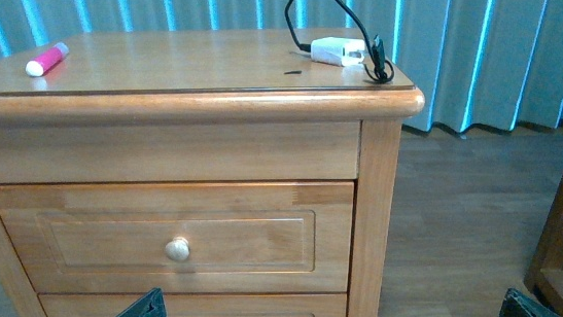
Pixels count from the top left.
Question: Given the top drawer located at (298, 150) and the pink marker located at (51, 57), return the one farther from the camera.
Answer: pink marker

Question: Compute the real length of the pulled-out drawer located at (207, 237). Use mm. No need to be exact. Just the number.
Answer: 370

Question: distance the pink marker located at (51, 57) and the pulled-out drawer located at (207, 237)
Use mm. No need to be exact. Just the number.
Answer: 271

